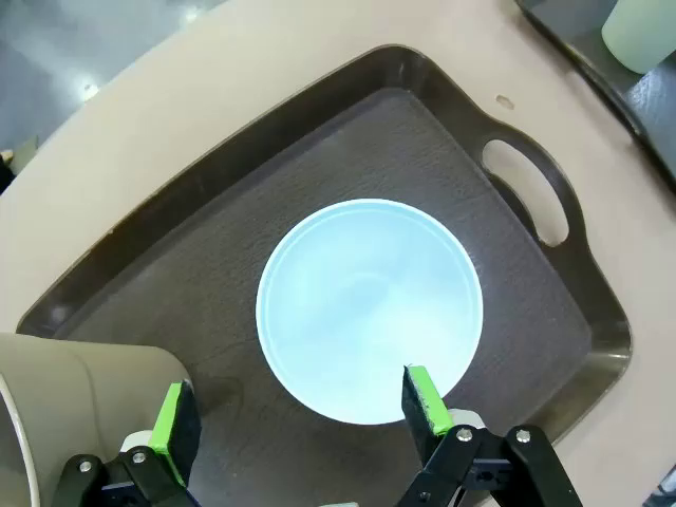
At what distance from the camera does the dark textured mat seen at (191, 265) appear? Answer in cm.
25.3cm, roughly.
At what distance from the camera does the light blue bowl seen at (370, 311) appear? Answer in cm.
19.6cm, roughly.
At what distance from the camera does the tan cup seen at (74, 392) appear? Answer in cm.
12.0cm, roughly.
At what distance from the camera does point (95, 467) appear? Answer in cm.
8.4cm, roughly.
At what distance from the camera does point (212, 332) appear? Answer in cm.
24.6cm, roughly.
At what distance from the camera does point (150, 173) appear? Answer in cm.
27.2cm, roughly.
